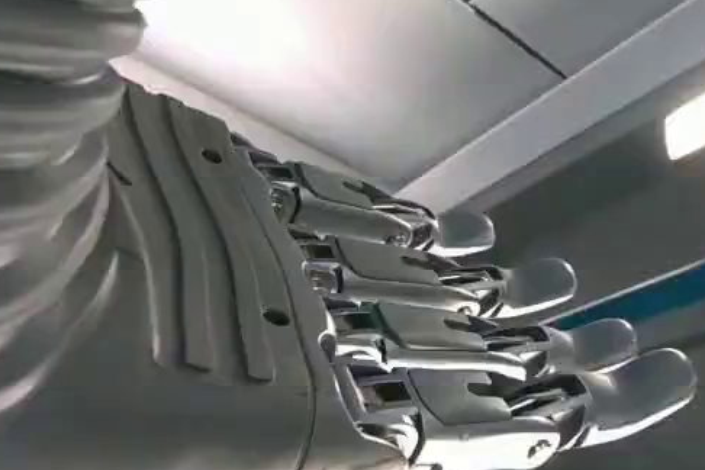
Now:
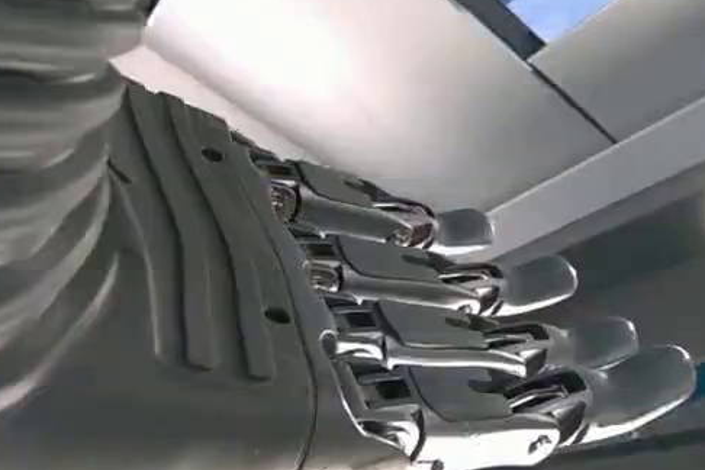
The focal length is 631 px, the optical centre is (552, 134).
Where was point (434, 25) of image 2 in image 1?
out of view
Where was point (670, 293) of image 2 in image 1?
[634, 220]
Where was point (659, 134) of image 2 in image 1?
[609, 65]
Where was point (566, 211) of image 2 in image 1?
[525, 151]
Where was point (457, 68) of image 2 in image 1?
[399, 17]
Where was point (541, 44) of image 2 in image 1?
out of view
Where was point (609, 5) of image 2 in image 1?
out of view
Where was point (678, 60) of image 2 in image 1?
out of view
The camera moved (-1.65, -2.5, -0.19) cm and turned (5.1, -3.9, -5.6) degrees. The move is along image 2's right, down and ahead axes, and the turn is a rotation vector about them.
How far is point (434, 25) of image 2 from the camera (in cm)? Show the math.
Match in image 1: out of view, so can't triangulate
Estimated depth ≈ 310.8 cm
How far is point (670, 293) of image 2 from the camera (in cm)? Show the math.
Match in image 1: (634, 220)
Lens distortion: small
Corrected for the turn = (634, 220) rotated by (-5.1, 3.9, 5.6) degrees = (668, 289)
Disparity in y = 289 - 293 = -4 px, too small to triangulate
Estimated depth ≈ 308.0 cm
